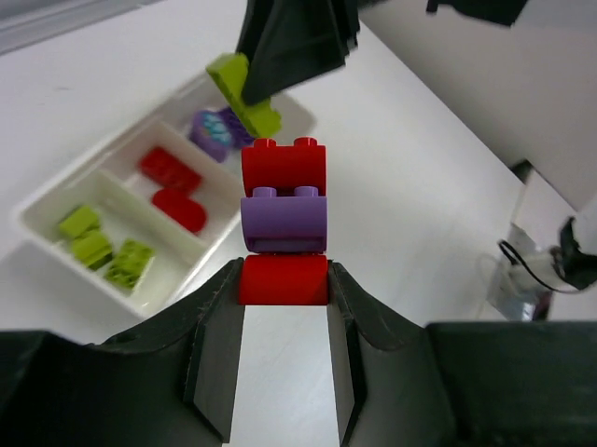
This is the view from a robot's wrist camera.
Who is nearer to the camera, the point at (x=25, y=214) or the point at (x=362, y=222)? the point at (x=25, y=214)
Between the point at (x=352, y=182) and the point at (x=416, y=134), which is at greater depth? the point at (x=416, y=134)
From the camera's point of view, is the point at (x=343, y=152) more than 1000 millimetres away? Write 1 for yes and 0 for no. 0
